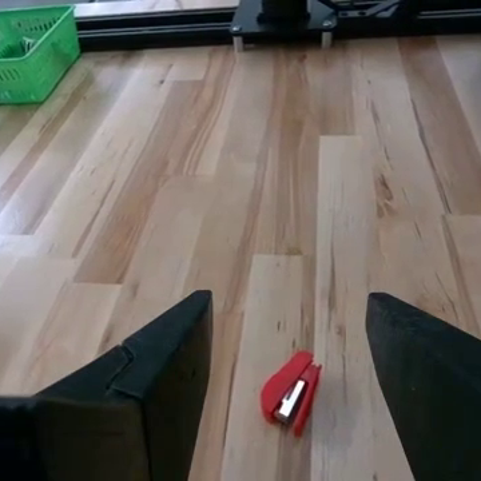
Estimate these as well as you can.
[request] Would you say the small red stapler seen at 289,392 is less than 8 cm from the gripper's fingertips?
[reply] no
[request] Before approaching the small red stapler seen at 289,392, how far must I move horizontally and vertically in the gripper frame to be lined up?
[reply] right by 0.8 cm and down by 9.2 cm
